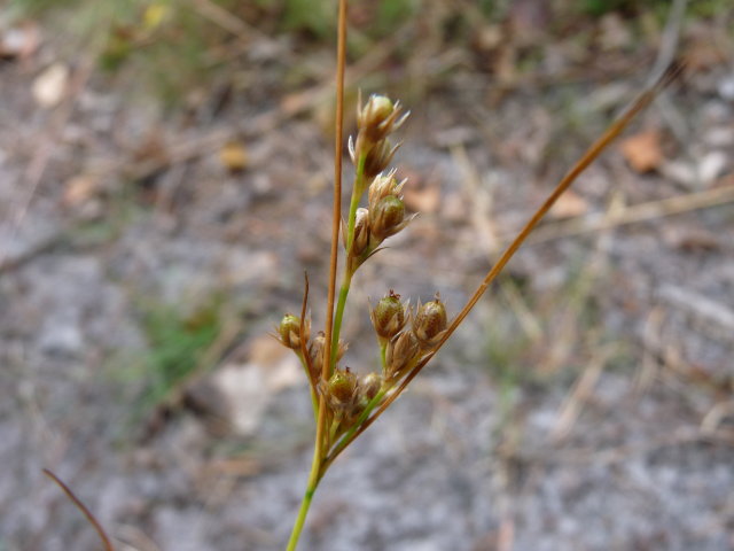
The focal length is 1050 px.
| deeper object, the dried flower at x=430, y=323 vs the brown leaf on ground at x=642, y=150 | brown leaf on ground |
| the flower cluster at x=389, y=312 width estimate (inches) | 0.7 |
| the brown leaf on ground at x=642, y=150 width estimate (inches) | 0.6 |
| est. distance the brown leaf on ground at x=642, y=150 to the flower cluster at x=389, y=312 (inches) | 11.0 |
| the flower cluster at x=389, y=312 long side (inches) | 1.6 |
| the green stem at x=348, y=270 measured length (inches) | 1.0 |
